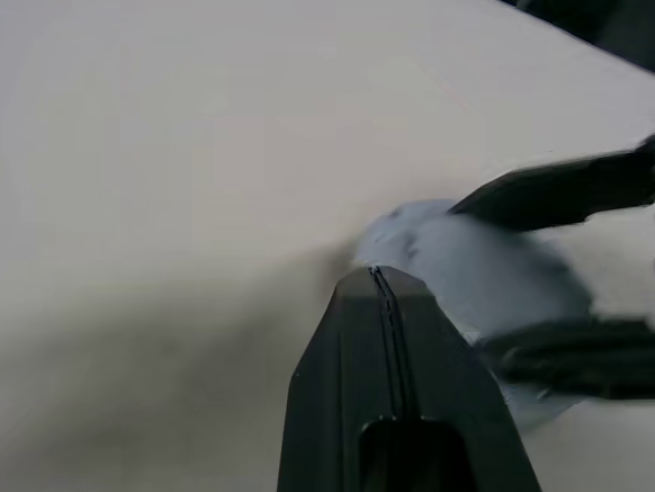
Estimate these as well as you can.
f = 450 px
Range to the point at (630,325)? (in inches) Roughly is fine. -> It's roughly 5in from the lens.
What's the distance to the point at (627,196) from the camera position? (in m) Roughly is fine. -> I'd estimate 0.17m.
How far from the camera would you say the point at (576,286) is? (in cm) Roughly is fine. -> Roughly 18cm.
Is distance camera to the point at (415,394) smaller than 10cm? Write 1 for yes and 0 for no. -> 1
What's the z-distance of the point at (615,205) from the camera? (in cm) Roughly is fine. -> The depth is 17cm.
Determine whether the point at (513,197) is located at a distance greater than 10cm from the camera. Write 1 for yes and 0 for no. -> 1
